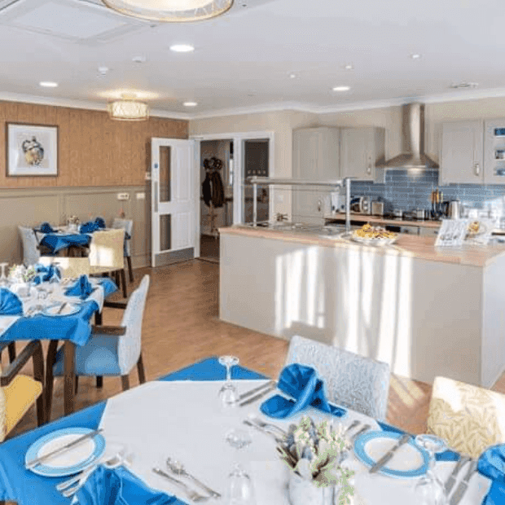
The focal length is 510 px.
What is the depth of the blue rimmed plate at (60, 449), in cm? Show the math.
Edges: (24, 459), (105, 445)
True span across the view ≈ 24.0 cm
Span in the image = √((105 - 24)² + (459 - 445)²) = 82 px
Distance = focal length · true span / span in the image = 510 · 24.0 / 82 = 149.3 cm
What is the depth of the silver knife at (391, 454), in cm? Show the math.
Edges: (370, 474), (410, 434)
True span across the view ≈ 16.6 cm
Span in the image = √((410 - 370)² + (474 - 434)²) = 57 px
Distance = focal length · true span / span in the image = 510 · 16.6 / 57 = 148.5 cm
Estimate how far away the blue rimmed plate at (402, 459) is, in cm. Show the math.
Edges: (354, 442), (430, 466)
True span across the view ≈ 23.3 cm
Span in the image = √((430 - 354)² + (466 - 442)²) = 80 px
Distance = focal length · true span / span in the image = 510 · 23.3 / 80 = 148.5 cm
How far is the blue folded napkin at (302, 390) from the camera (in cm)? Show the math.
Edges: (262, 412), (343, 409)
True span across the view ≈ 28.7 cm
Span in the image = √((343 - 262)² + (412 - 409)²) = 81 px
Distance = focal length · true span / span in the image = 510 · 28.7 / 81 = 180.7 cm
